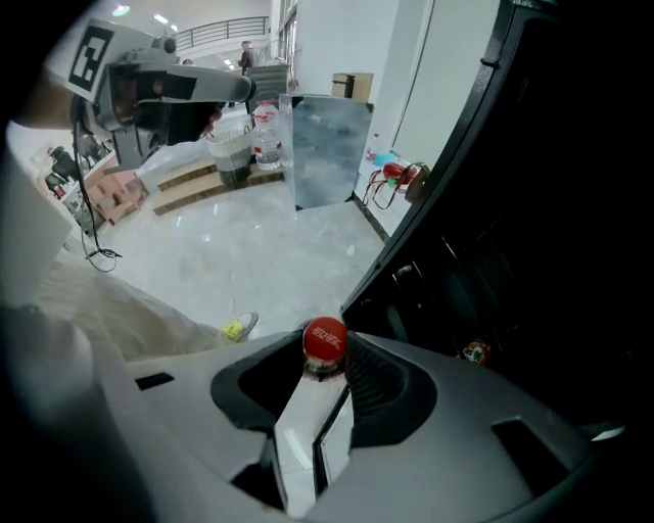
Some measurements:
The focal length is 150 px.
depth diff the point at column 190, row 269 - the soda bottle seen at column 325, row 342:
77.9 centimetres
